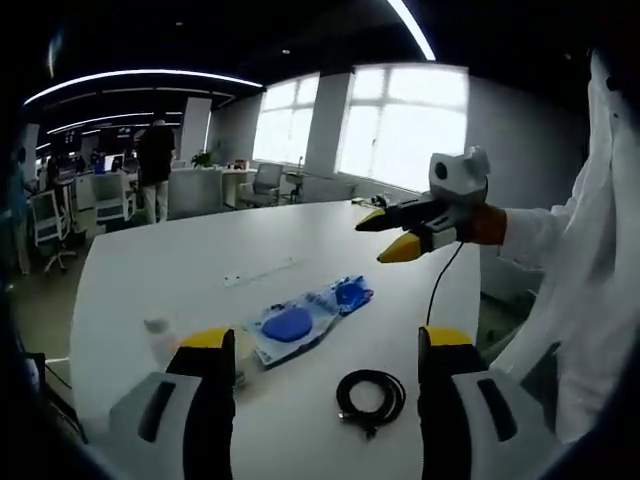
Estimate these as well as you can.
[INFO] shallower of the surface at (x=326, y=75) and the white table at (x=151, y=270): The white table at (x=151, y=270).
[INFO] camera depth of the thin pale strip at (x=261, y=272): 576mm.
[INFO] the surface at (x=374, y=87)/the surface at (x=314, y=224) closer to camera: The surface at (x=314, y=224).
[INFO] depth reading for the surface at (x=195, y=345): 73mm.
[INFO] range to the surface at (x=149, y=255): 510mm.
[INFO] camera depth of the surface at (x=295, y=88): 3259mm.
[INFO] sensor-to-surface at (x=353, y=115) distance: 2704mm.
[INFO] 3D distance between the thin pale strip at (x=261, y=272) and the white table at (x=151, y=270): 346mm.
